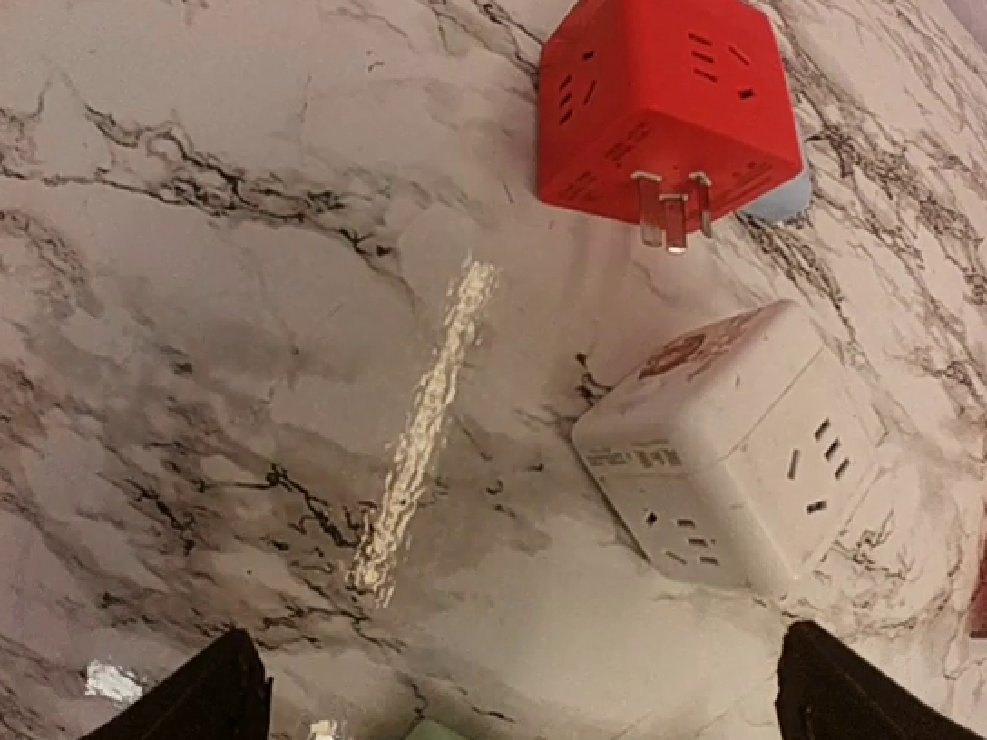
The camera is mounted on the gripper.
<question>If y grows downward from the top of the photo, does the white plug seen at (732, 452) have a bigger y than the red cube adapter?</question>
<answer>yes</answer>
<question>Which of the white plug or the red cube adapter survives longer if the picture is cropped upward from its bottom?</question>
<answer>the red cube adapter</answer>
